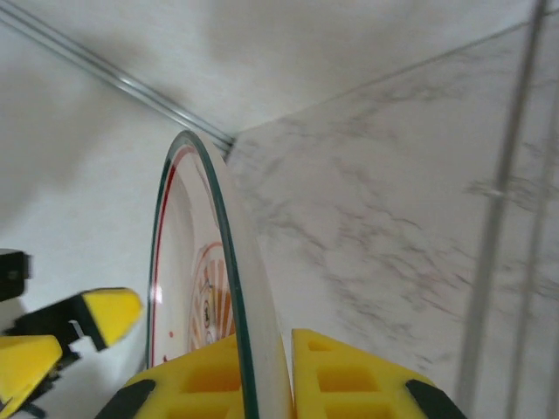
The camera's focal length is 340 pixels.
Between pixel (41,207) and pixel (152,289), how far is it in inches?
about 22 in
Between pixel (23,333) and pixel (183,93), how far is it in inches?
about 20 in
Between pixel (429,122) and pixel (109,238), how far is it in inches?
about 25 in
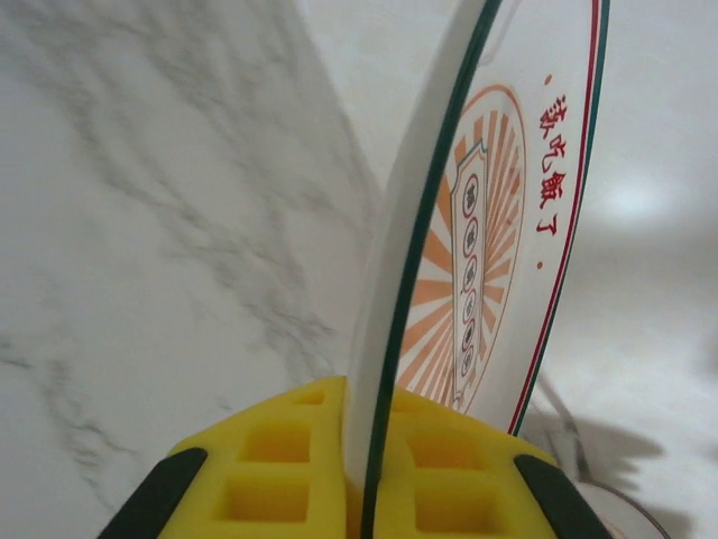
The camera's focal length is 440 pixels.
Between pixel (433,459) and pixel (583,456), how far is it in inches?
about 25 in
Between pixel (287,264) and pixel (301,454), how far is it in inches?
about 9 in
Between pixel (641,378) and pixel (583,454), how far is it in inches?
about 7 in
